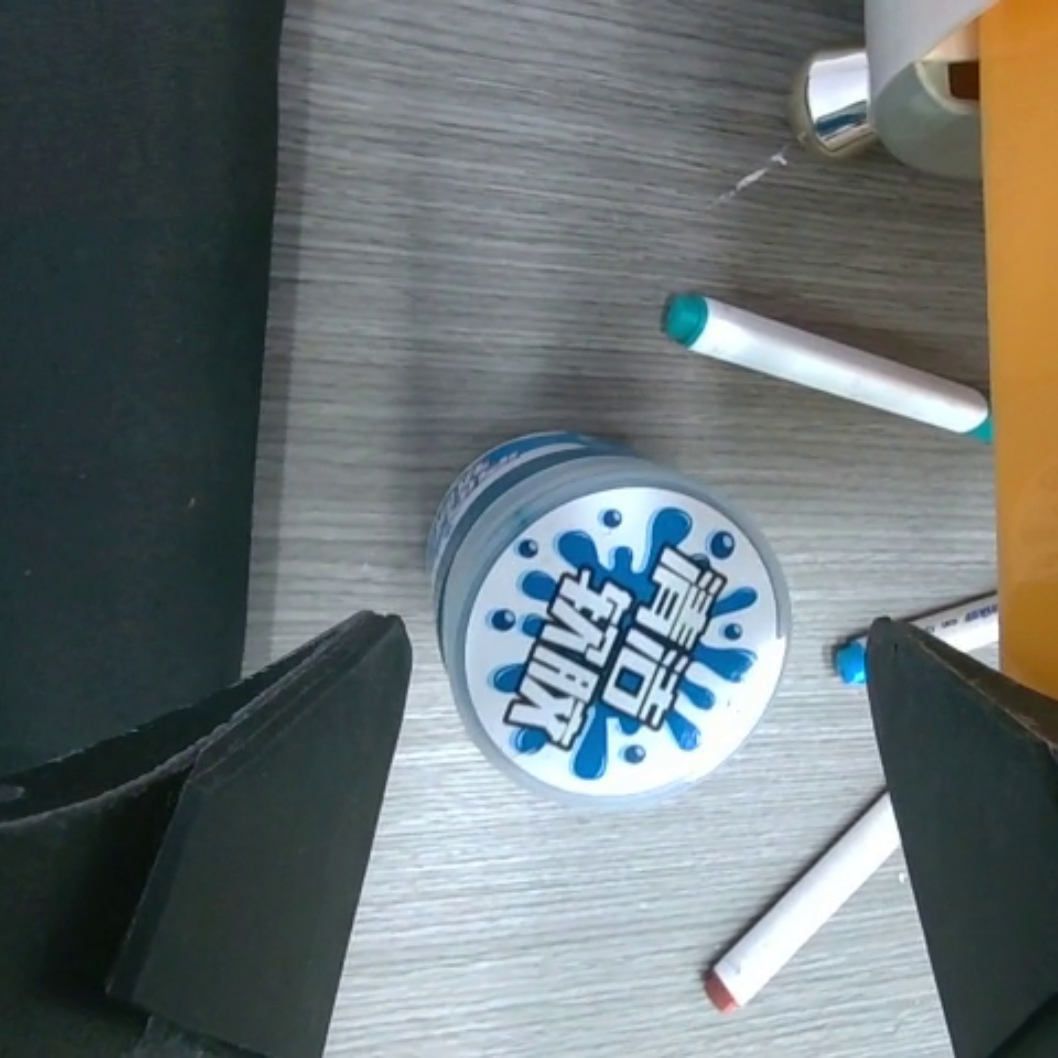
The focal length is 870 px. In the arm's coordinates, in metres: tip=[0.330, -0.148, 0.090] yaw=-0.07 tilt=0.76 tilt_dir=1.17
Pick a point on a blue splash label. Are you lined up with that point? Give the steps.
Blue splash label: at (624, 629)
Where the gripper would land, going straight down: (633, 638)
Offset right in the image ≈ -0.001 m
Offset up in the image ≈ 0.001 m
Image right, in the arm's axes = (cos(yaw), sin(yaw)) = (cos(-0.07), sin(-0.07)) = (0.998, -0.070)
Image up, in the arm's axes = (-sin(yaw), cos(yaw)) = (0.070, 0.998)
Move = offset right × image right + offset up × image up = -0.001 × (0.998, -0.070) + 0.001 × (0.070, 0.998) = (-0.001, 0.001) m
New position = tip + move = (0.330, -0.148) + (-0.001, 0.001) = (0.329, -0.147) m
Length of the move = √((-0.001)² + 0.001²) = 0.001 m
Lined up (within 0.02 m)? 0.001 < 0.02, so yes
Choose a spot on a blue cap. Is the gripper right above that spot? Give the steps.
Blue cap: at (845, 666)
Where the gripper would land, going straight down: (633, 638)
Offset right in the image ≈ 0.083 m
Offset up in the image ≈ -0.035 m
Image right, in the arm's axes = (cos(yaw), sin(yaw)) = (cos(-0.07), sin(-0.07)) = (0.998, -0.070)
Image up, in the arm's axes = (-sin(yaw), cos(yaw)) = (0.070, 0.998)
Move = offset right × image right + offset up × image up = 0.083 × (0.998, -0.070) + (-0.035) × (0.070, 0.998) = (0.080, -0.041) m
New position = tip + move = (0.330, -0.148) + (0.080, -0.041) = (0.410, -0.189) m
Length of the move = √(0.080² + (-0.041)²) = 0.090 m
Lined up (within 0.02 m)? 0.090 ≥ 0.02, so no
